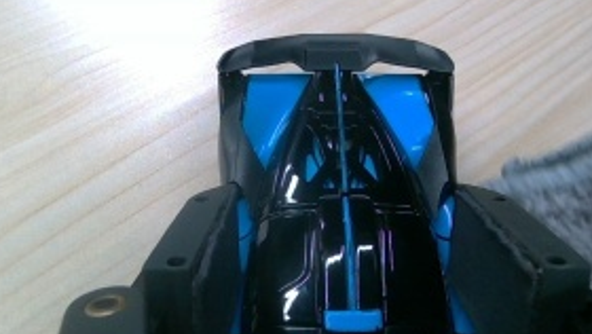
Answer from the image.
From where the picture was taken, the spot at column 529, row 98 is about 18 centimeters away.
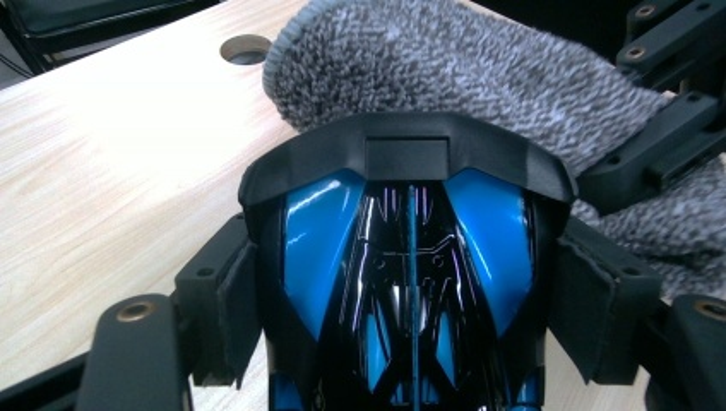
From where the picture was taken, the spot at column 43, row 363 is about 19 centimeters away.
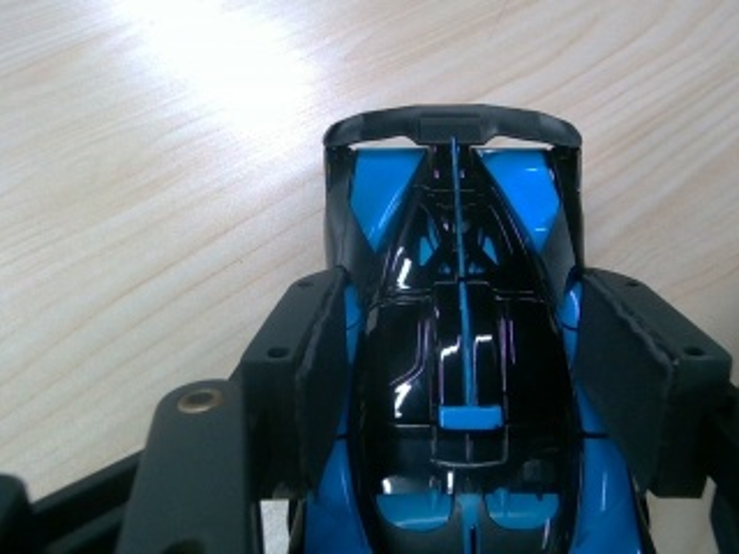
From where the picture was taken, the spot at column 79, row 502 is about 6 centimeters away.
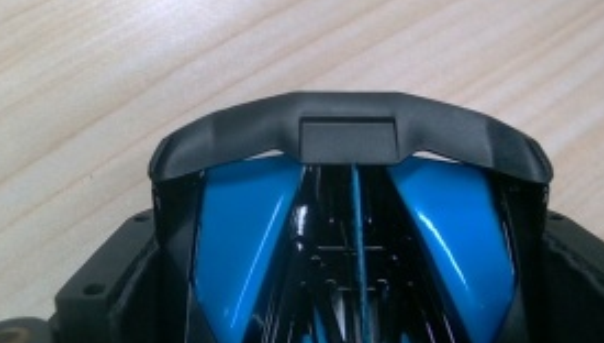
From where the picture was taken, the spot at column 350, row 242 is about 7 centimeters away.
